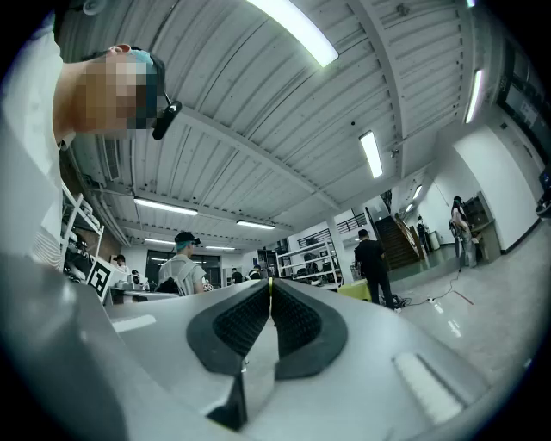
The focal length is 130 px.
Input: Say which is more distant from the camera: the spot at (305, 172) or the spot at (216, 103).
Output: spot at (305, 172)
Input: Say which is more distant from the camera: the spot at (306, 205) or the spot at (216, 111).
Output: spot at (306, 205)
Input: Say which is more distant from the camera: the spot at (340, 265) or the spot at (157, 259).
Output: spot at (157, 259)
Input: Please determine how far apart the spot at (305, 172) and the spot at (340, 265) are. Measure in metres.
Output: 2.43
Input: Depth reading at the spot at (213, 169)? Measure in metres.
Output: 2.19
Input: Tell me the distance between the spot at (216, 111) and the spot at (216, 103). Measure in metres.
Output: 0.11
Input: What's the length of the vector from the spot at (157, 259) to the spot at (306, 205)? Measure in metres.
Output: 6.08
